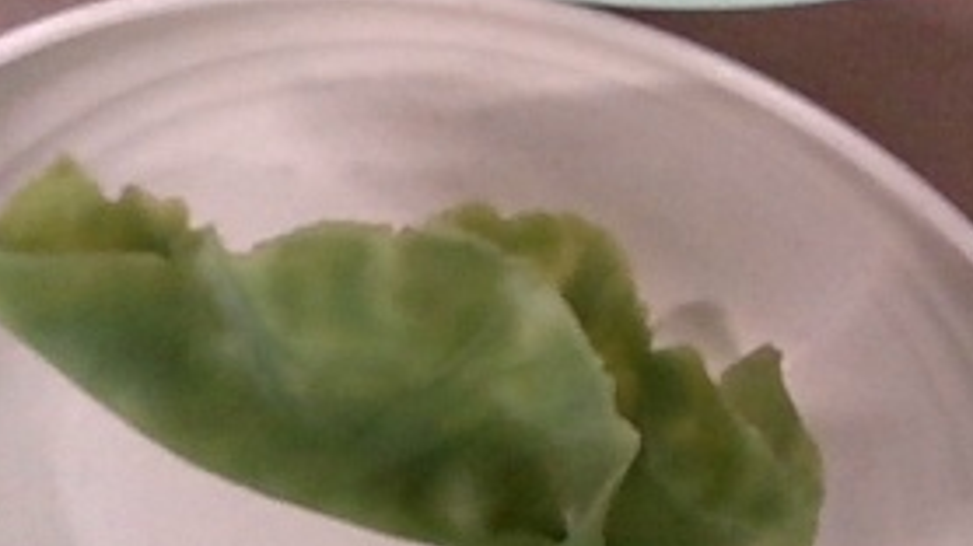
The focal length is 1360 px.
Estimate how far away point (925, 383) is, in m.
0.182
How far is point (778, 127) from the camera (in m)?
0.165
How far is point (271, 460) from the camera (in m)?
0.129
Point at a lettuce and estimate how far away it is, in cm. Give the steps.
Pixel: (453, 383)
Opposite edges: (316, 510), (497, 210)
Size in pixels = √((497 − 316)² + (510 − 210)²) = 350 px
Real size ≈ 3.5 cm
Depth = focal length × real size / size in pixels = 1360 × 3.5 / 350 = 13.6 cm
